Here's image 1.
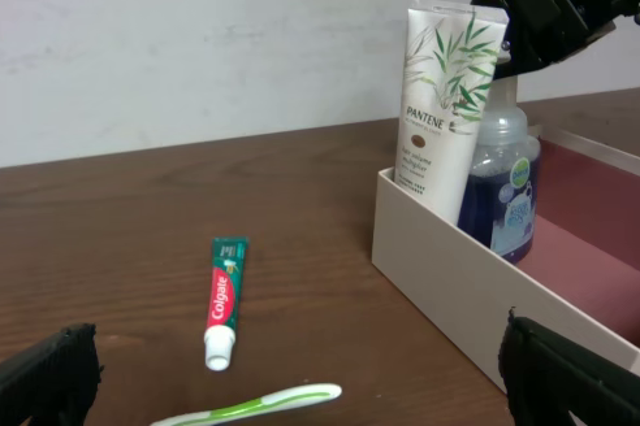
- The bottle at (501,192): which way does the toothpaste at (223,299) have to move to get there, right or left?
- Right
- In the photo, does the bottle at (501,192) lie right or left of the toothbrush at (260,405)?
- Right
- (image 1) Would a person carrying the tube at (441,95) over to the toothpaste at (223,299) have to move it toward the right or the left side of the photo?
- Left
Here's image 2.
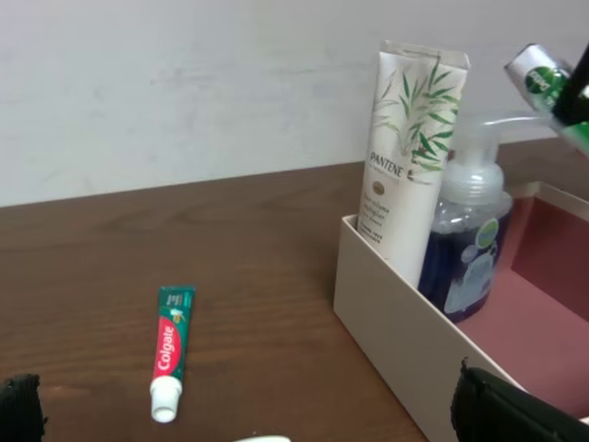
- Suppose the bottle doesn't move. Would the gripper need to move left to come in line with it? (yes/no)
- No
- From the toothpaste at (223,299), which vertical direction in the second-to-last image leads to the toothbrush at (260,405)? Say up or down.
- Down
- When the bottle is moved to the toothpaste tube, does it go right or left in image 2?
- Left
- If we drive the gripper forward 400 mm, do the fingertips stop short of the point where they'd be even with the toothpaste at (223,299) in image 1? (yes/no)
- No
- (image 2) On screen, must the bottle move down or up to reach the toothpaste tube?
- Down
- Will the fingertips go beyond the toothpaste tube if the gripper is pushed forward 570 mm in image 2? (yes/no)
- Yes
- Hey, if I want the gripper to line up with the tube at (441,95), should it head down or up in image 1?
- Up
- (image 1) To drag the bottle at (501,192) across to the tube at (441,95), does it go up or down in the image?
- Up
